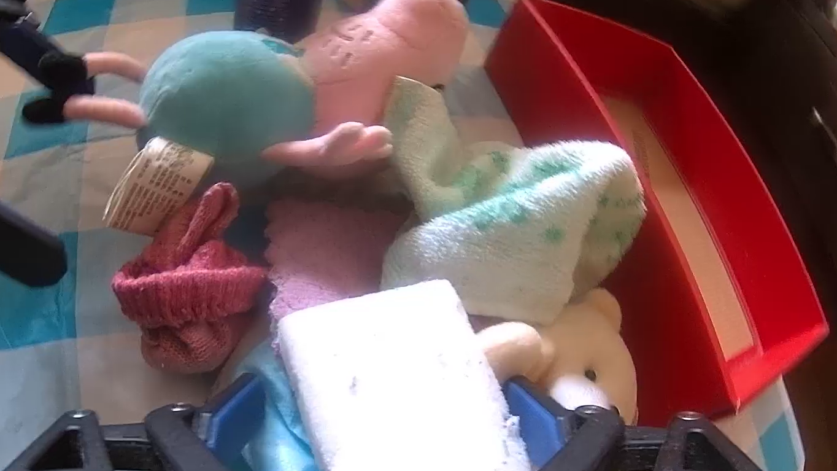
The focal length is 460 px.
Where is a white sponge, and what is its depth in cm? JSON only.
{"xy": [403, 392], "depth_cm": 12.1}
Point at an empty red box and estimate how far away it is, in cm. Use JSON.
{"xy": [678, 194], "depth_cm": 31.2}
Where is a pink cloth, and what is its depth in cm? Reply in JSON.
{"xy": [328, 248], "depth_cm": 19.0}
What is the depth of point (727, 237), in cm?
29.5
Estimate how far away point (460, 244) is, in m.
0.166
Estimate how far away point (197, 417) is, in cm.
9.2
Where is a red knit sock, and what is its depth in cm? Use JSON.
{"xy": [188, 293], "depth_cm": 14.2}
